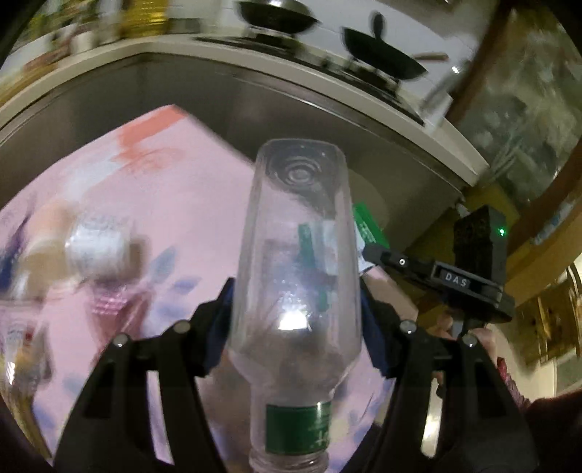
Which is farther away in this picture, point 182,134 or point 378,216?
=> The more distant is point 378,216.
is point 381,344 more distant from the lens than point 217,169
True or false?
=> False.
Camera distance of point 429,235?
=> It's about 675 mm away.
